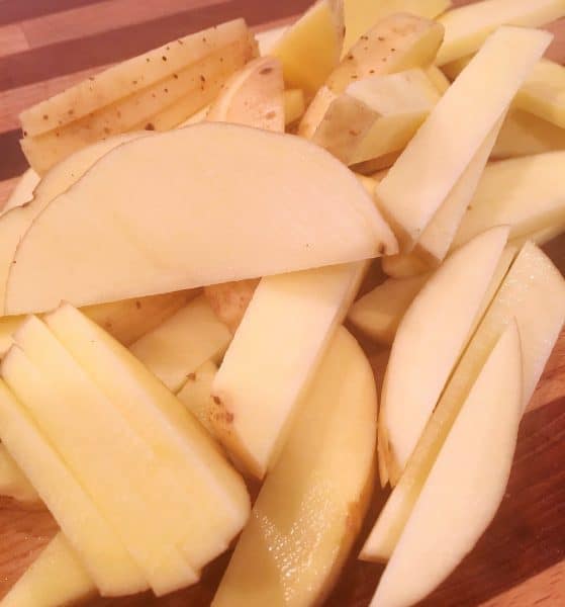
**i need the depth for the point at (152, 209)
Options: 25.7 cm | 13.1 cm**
25.7 cm

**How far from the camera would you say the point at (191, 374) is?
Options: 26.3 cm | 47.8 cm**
26.3 cm

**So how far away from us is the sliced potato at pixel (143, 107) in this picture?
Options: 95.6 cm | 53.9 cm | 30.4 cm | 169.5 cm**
30.4 cm

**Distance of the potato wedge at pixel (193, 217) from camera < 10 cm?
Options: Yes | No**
No

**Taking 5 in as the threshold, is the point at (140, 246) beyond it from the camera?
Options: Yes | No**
Yes

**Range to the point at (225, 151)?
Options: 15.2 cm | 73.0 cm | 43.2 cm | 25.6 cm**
25.6 cm

